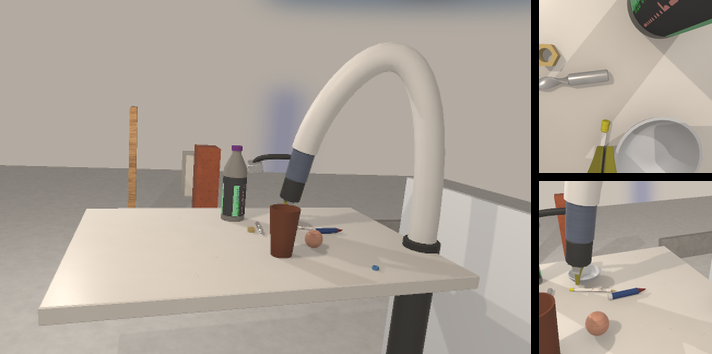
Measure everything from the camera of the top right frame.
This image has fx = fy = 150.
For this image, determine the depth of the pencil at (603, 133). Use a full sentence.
Seen from the camera, the pencil at (603, 133) lies at a depth of 14.9 cm.

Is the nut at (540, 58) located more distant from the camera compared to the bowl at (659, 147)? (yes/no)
No.

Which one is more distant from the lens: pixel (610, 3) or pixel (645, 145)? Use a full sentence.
As for pixel (610, 3) and pixel (645, 145), the farther away is pixel (645, 145).

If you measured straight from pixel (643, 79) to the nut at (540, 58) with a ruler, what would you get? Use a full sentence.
The real-world distance between pixel (643, 79) and the nut at (540, 58) is approximately 10.1 cm.

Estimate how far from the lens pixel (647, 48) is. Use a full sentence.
Pixel (647, 48) has a depth from the camera of 14.8 cm.

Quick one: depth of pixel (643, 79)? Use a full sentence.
Along the camera's viewing axis, pixel (643, 79) is 15.3 cm out.

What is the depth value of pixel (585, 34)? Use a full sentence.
Pixel (585, 34) appears at a camera distance of 13.7 cm.

